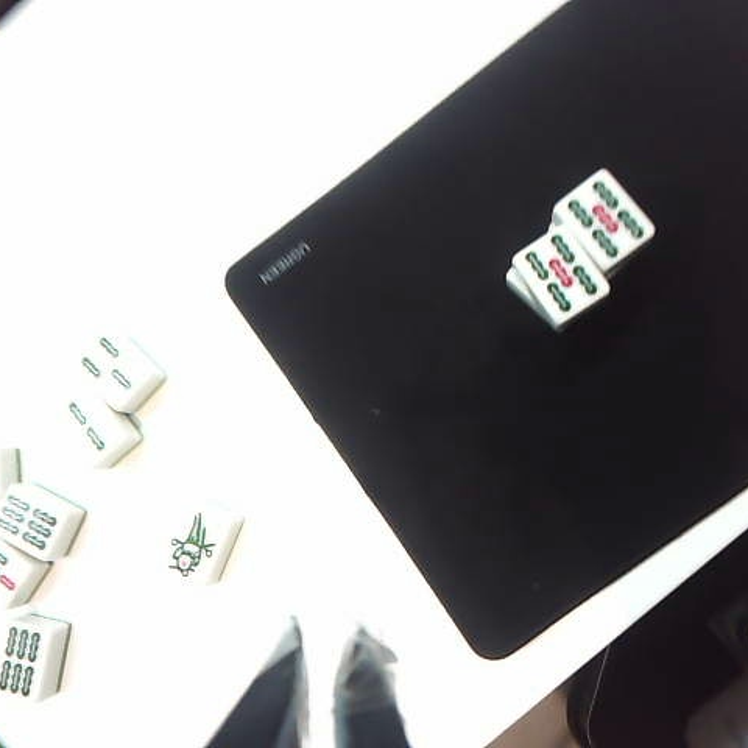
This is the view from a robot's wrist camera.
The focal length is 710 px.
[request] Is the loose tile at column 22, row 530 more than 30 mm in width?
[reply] Yep
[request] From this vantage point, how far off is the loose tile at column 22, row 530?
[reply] Around 436 mm
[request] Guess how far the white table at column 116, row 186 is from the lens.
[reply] Around 475 mm
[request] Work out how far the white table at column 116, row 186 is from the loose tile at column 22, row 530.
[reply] Around 229 mm
